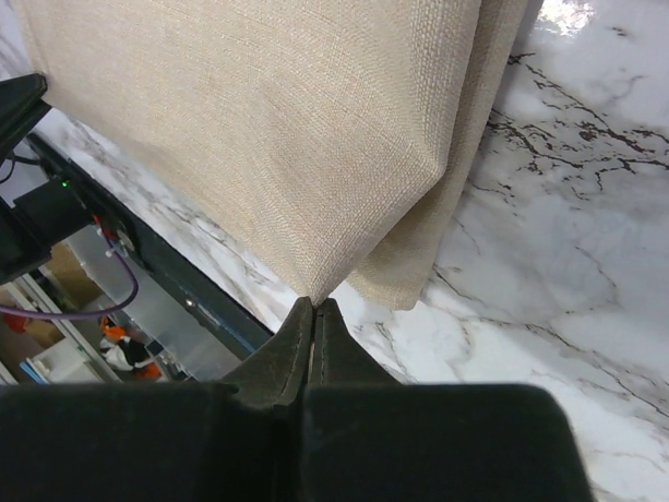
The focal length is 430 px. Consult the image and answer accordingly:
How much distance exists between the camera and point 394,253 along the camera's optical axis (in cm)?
16.9

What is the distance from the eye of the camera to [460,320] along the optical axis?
17.9cm

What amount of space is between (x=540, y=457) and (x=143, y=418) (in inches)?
1.15

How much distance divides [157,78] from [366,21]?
129mm

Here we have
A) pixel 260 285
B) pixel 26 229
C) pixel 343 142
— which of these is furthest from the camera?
pixel 26 229

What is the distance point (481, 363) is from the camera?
7.41 inches

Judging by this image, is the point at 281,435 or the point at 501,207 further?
the point at 501,207

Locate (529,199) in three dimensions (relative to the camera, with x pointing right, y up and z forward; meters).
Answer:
(0.057, 0.015, 0.123)

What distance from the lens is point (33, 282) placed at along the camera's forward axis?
2.24 metres

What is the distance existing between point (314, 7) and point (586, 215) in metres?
0.10

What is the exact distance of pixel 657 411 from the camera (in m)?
0.14

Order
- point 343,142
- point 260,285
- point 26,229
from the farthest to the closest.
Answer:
point 26,229 > point 260,285 > point 343,142

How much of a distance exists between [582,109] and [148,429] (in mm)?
109

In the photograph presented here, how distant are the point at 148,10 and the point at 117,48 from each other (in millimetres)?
38

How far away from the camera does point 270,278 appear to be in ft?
0.95

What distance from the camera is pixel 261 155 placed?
0.18 metres

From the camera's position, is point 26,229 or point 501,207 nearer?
point 501,207

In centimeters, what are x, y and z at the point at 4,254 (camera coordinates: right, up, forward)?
(-32.7, -0.4, 42.1)

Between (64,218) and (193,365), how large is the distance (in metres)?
0.38

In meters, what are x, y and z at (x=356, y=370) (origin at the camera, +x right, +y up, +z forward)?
(0.004, -0.023, 0.084)

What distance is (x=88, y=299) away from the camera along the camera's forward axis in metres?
2.50

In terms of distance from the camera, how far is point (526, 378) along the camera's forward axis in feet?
0.57

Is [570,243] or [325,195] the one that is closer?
[570,243]
